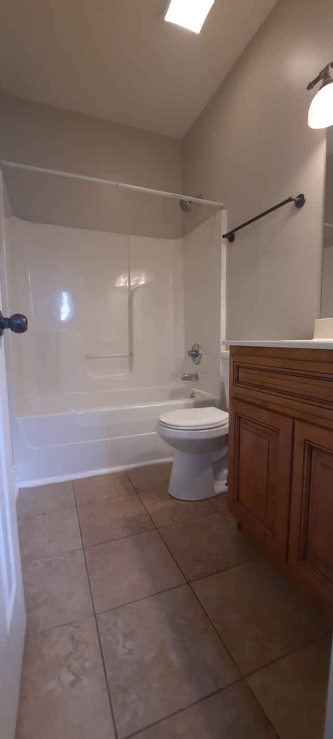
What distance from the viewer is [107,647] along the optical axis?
0.86 metres

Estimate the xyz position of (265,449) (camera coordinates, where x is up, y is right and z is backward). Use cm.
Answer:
(-29, 35, -107)

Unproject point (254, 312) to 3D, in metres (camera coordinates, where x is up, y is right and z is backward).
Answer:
(0.35, 0.53, -1.79)

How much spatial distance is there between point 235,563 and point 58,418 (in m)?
1.23

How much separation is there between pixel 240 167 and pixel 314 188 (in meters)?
0.71

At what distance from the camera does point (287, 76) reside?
146 centimetres

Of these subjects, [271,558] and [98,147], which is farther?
[98,147]

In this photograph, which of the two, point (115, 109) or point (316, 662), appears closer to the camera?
point (316, 662)

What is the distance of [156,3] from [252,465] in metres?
2.32

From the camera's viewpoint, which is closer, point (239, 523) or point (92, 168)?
point (239, 523)

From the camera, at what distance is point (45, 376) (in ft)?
7.88

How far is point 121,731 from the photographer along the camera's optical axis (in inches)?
26.8

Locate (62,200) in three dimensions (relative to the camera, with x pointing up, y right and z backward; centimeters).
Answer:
(134, -83, -237)

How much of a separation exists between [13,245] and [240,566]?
2398 mm

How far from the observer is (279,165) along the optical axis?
5.08ft

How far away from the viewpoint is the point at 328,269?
4.32ft

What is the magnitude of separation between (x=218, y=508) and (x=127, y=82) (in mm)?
2761

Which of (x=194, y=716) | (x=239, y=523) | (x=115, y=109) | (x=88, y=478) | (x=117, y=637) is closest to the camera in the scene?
(x=194, y=716)

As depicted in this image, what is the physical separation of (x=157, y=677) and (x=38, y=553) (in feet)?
2.28

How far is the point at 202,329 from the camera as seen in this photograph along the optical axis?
94.0 inches

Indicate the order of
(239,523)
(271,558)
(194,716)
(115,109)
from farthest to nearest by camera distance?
(115,109) > (239,523) > (271,558) > (194,716)

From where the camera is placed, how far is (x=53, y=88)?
6.73ft

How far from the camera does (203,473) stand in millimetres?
1631
